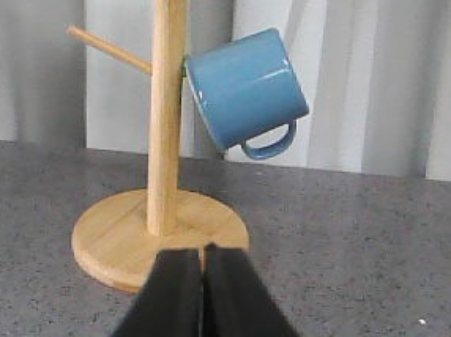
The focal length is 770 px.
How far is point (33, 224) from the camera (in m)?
0.598
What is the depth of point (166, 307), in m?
0.093
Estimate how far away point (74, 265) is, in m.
0.550
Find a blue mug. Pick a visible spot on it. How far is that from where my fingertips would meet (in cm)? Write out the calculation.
Where the fingertips would meet: pixel (213, 328), depth ≈ 11.7 cm
Blue mug: pixel (243, 84), depth ≈ 50.4 cm
Ahead = object depth − fingertip depth = 50.4 − 11.7 = 38.7 cm
Right of the fingertips ≈ 2.2 cm
Down from the fingertips ≈ -5.5 cm
Straight-line distance = √(ahead² + right² + down²) = √(38.7² + 2.2² + (-5.5)²) = 39.2 cm
